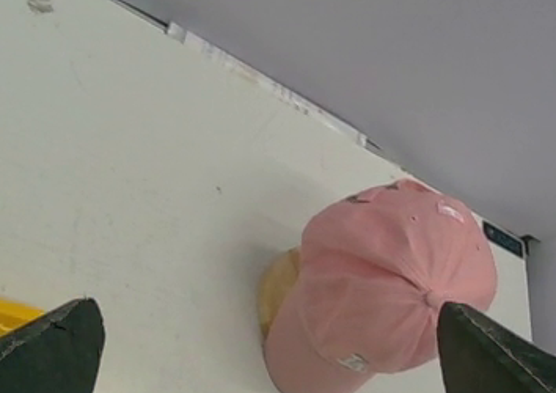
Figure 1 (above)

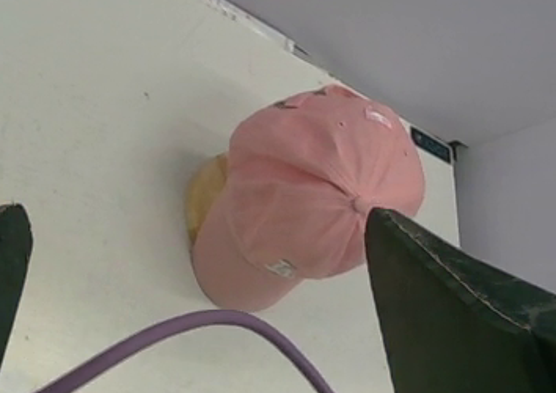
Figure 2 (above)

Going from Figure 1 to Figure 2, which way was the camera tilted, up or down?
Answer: down
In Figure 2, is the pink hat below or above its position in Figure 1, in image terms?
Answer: above
